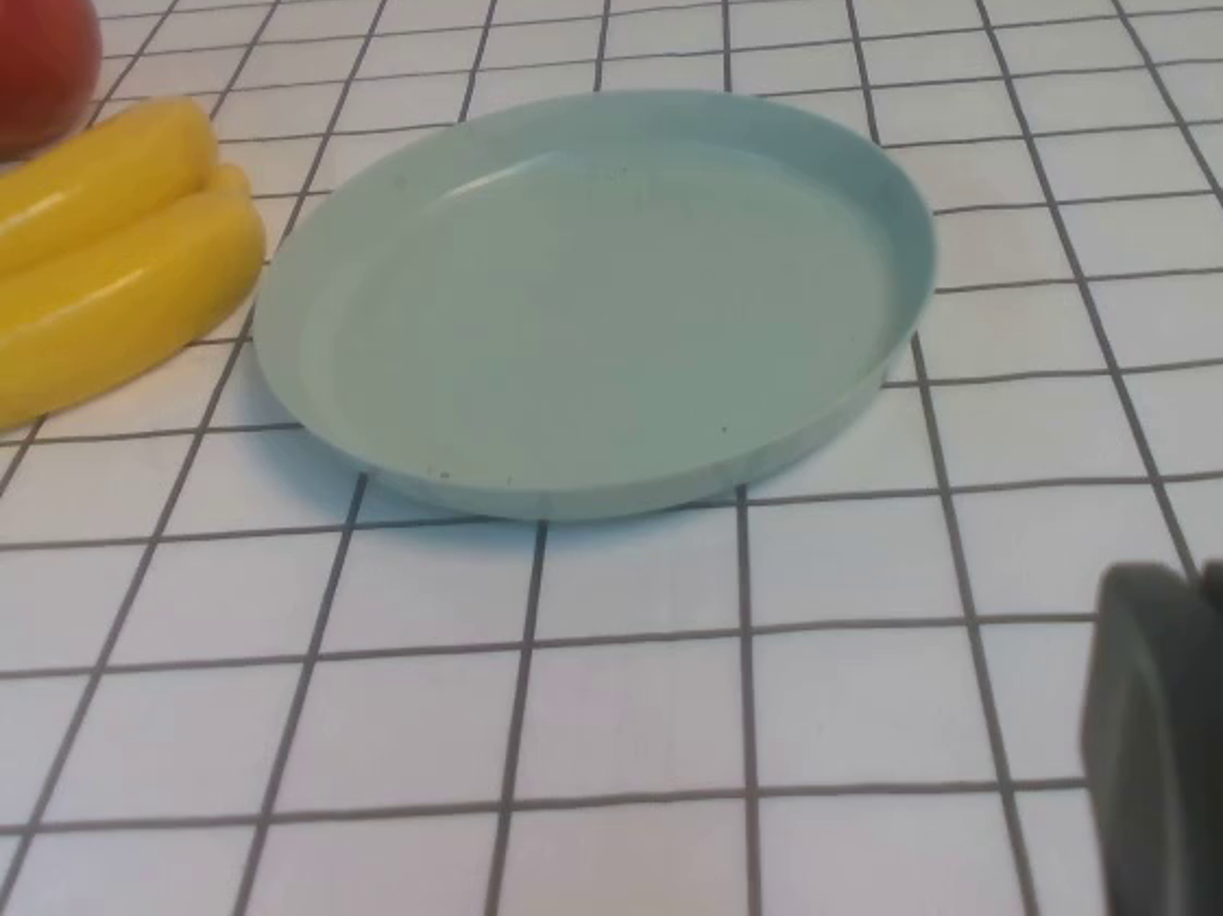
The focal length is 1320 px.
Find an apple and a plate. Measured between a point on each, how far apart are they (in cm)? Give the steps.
Apple: pixel (51, 38), depth ≈ 42.0 cm
Plate: pixel (583, 306), depth ≈ 38.6 cm
Difference in the image plane ≈ 19.1 cm
Depth difference = 42.0 − 38.6 = 3.4 cm
Distance = √(difference in the image plane² + depth difference²) = √(19.1² + 3.4²) = 19.4 cm
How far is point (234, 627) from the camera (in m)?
0.31
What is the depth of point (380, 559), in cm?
32.0
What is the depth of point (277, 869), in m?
0.26
